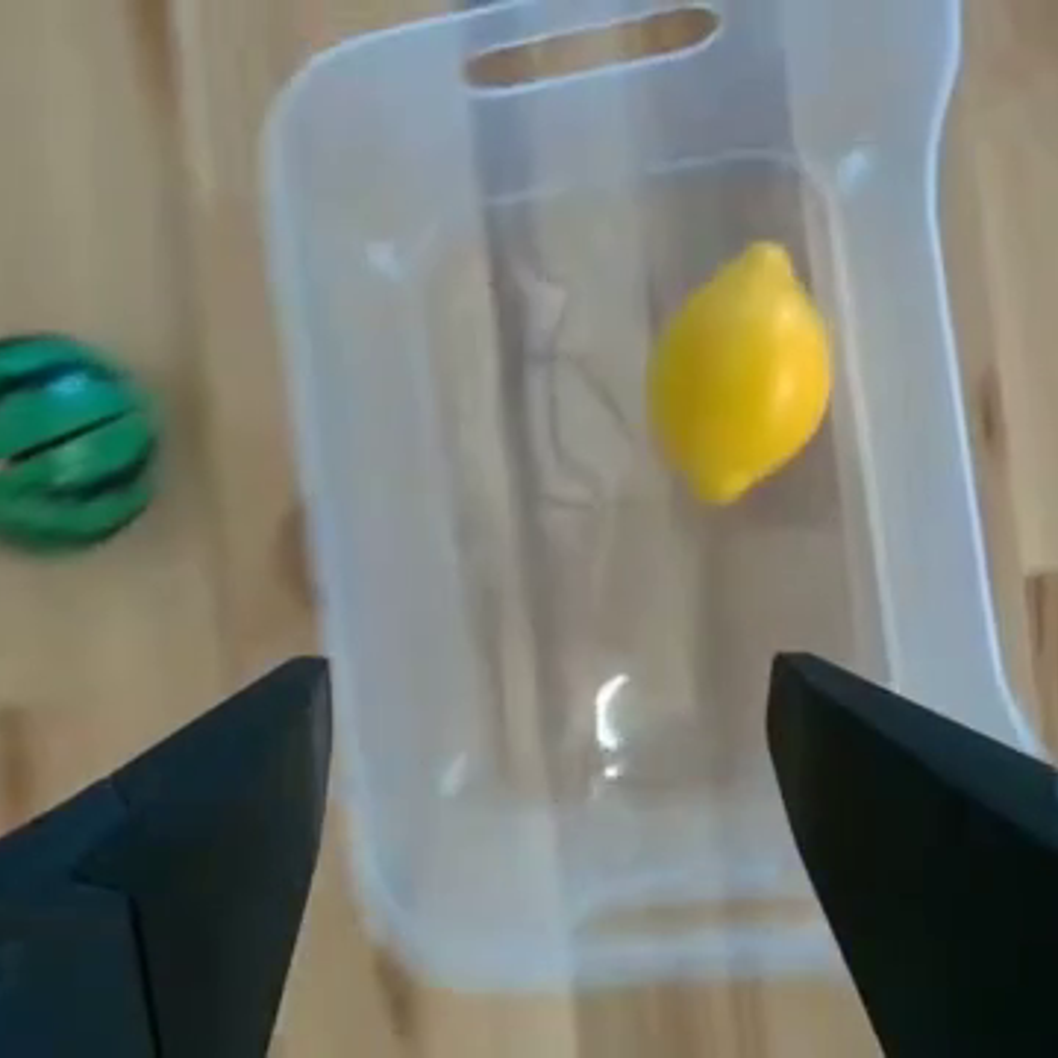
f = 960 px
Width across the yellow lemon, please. 5.0 centimetres.
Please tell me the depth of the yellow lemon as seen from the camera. 23.4 centimetres.
